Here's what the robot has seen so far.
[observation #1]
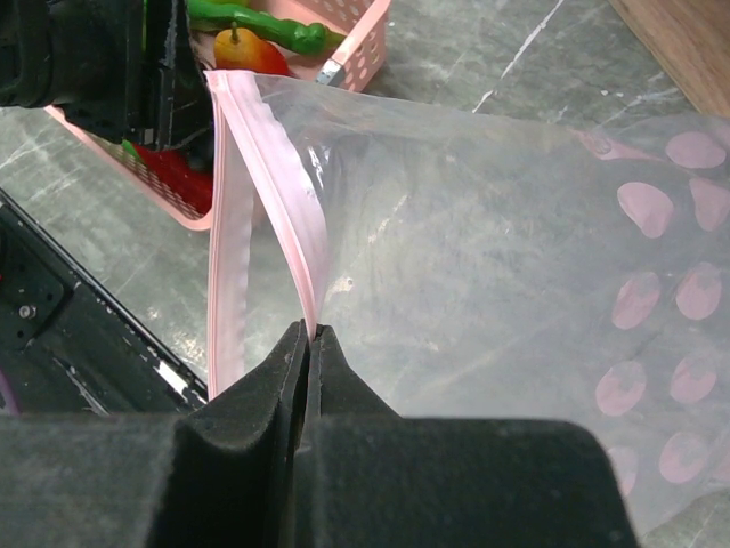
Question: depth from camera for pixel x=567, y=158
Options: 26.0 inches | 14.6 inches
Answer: 14.6 inches

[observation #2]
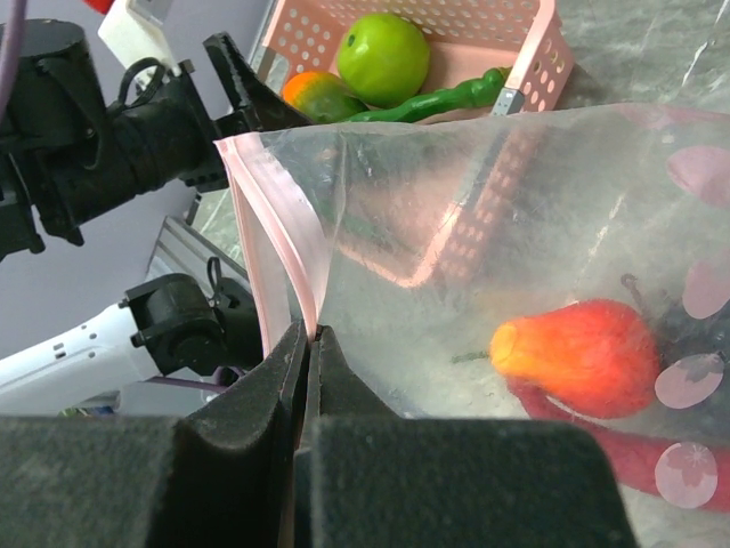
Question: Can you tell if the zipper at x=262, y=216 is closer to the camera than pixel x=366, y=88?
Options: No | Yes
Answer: Yes

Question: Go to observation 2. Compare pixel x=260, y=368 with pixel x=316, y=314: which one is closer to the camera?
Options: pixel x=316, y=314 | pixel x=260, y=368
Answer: pixel x=260, y=368

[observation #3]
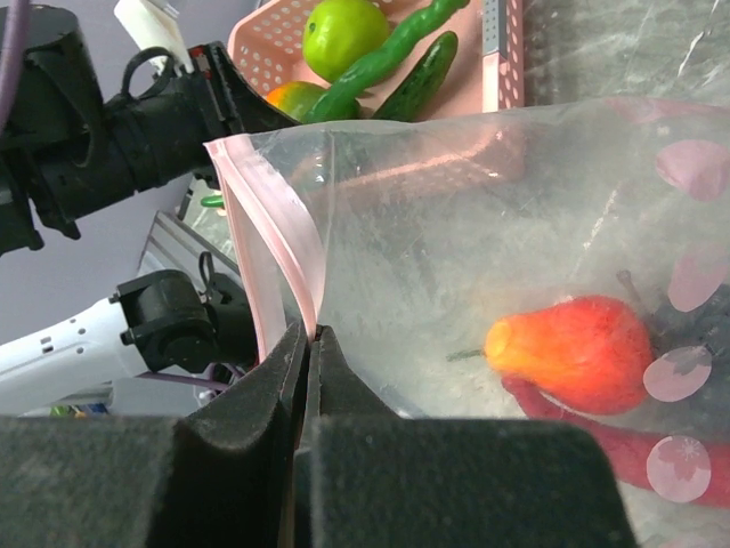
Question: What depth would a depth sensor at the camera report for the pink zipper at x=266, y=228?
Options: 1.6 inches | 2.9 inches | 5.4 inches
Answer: 5.4 inches

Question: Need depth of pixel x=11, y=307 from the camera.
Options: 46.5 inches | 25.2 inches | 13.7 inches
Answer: 25.2 inches

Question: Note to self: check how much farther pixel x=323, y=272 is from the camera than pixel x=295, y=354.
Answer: 0.9 inches

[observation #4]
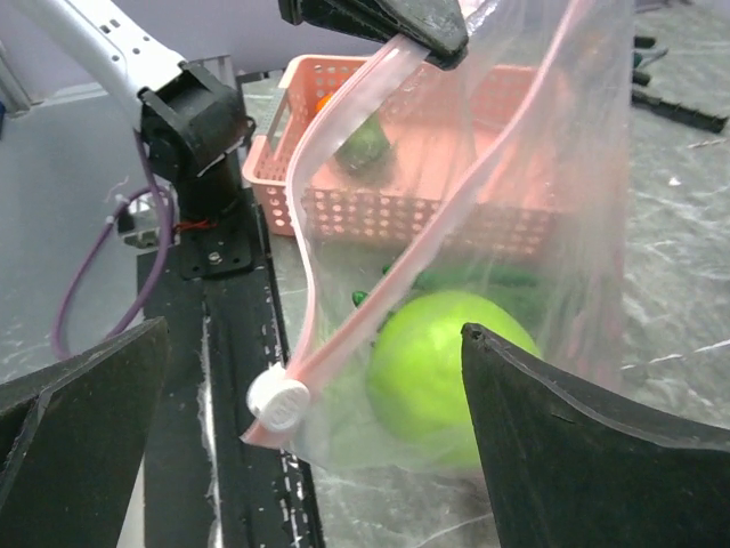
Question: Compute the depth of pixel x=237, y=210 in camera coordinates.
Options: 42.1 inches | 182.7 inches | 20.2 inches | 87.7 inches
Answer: 20.2 inches

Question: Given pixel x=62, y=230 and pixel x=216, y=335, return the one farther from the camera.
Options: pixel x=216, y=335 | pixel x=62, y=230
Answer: pixel x=62, y=230

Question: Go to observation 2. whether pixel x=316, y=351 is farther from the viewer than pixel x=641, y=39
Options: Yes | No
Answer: No

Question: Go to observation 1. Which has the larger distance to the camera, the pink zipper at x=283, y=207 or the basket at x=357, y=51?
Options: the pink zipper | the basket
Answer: the basket

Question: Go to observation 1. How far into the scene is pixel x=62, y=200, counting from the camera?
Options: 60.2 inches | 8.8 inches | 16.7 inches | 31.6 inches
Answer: 16.7 inches

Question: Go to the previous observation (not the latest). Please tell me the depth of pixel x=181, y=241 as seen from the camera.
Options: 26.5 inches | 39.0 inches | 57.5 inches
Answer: 26.5 inches

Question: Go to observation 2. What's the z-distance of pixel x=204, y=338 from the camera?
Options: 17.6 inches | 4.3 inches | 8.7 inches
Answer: 17.6 inches

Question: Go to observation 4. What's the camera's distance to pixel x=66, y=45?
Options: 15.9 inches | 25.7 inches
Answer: 15.9 inches

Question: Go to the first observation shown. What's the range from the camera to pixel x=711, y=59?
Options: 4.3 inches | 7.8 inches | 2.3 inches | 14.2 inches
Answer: 14.2 inches

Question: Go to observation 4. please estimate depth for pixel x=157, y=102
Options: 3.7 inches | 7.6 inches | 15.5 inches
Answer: 15.5 inches

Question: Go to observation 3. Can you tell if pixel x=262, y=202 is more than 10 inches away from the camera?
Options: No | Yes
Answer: No

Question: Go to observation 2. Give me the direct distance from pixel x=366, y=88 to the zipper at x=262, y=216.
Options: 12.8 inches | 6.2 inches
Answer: 12.8 inches

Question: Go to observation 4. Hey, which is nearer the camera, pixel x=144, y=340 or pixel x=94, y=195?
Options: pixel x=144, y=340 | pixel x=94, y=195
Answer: pixel x=144, y=340

